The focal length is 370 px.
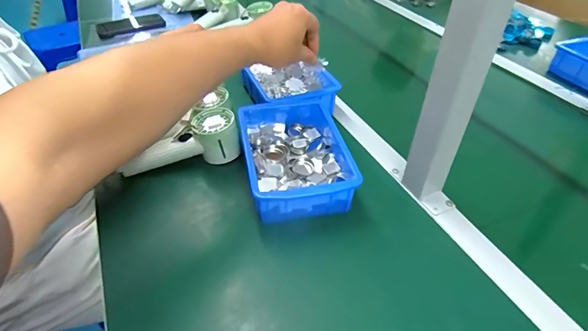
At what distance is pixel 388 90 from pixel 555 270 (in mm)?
882

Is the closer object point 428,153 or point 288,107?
point 428,153

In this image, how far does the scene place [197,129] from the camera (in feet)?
1.792

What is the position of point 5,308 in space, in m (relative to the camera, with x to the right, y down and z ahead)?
(-0.428, 0.212, 0.556)

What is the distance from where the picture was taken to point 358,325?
22.05 inches

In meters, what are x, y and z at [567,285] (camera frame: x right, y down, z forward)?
(0.709, 0.311, 0.960)

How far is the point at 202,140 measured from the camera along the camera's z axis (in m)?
0.535

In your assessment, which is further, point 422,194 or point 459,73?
point 422,194

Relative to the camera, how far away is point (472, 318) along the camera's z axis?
51.7cm

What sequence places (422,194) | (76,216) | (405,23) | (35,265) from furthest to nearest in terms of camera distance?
(405,23)
(76,216)
(35,265)
(422,194)

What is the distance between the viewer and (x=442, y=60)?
39.8 cm

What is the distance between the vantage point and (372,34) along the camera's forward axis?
5.294 feet

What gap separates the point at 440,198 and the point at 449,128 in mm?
120

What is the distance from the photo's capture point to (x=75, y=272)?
59.3cm

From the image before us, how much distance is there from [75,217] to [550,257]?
43.91 inches

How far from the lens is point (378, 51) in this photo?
1.615m

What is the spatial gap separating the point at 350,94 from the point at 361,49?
8.47 inches

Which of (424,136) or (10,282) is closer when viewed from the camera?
(424,136)

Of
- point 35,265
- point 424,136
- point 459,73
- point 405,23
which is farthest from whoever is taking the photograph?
point 405,23

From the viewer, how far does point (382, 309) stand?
0.563 metres

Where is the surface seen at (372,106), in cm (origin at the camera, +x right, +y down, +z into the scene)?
(34.1, -26.0, 161.4)

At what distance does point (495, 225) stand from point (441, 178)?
58.1 cm

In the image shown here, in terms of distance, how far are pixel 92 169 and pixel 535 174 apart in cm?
92.5
